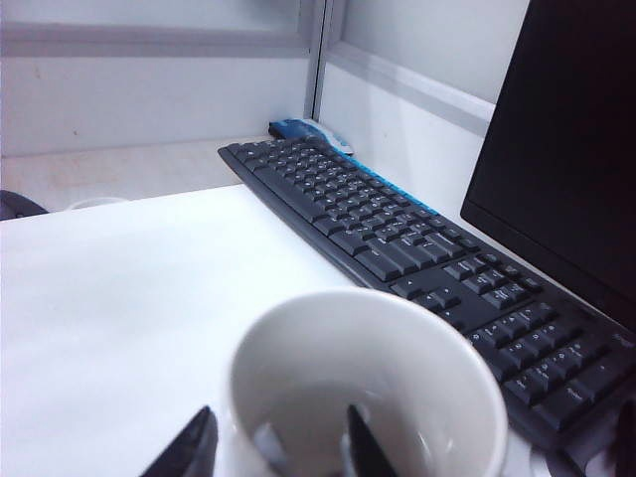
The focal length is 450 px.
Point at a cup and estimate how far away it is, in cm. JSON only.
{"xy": [330, 350], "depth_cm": 17.1}
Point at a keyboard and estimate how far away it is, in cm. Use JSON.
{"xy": [561, 362], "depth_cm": 28.4}
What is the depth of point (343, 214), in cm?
40.4
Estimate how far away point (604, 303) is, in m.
0.25
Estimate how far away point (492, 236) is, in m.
0.30
